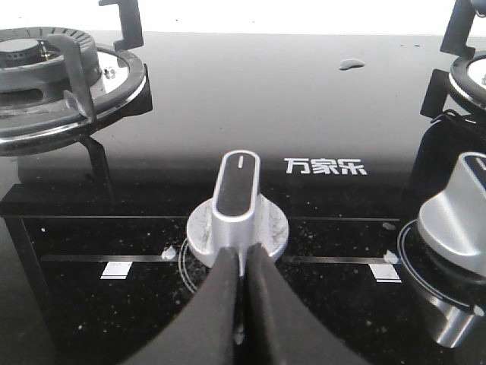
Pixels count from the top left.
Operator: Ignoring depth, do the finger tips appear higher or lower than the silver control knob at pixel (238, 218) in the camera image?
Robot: lower
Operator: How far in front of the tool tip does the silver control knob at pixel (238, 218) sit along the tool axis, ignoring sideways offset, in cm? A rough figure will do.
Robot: 2
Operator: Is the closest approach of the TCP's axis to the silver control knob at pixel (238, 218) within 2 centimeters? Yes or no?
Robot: yes
